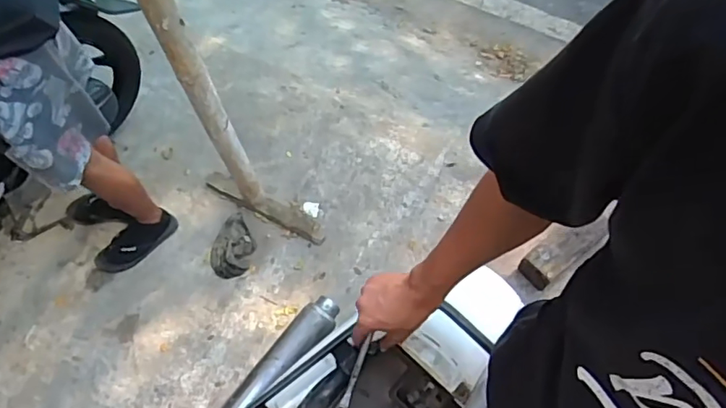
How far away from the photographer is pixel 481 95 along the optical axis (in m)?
2.219

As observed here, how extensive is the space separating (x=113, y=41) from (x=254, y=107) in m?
0.526

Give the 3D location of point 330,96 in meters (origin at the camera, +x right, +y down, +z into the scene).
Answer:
(-0.124, -0.414, 2.087)

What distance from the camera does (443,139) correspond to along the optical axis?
199.2 cm

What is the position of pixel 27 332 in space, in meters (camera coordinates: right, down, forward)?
(-1.029, 0.393, 1.659)

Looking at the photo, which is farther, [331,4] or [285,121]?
[331,4]

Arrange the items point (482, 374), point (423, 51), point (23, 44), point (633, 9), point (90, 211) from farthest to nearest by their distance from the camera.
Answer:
point (423, 51) > point (90, 211) > point (23, 44) > point (482, 374) > point (633, 9)

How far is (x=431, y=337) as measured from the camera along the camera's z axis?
0.793 metres

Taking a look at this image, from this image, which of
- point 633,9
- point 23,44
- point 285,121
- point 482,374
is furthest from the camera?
point 285,121

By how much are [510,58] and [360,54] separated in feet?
2.224

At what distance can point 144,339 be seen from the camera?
1627mm

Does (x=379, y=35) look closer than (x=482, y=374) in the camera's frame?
No

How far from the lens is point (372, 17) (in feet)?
8.401

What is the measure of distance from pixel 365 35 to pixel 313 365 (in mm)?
1938

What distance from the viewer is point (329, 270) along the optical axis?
5.600ft

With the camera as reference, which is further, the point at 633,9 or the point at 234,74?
the point at 234,74

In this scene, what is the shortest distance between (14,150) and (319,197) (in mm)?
917

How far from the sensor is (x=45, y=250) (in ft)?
5.931

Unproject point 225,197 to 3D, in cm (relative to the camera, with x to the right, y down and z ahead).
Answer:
(-48.4, -2.2, 190.0)

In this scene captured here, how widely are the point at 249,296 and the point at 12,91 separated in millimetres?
869

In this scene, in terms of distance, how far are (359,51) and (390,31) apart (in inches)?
9.26

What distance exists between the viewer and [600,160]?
0.295 metres

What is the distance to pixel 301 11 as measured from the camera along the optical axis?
2.531 meters
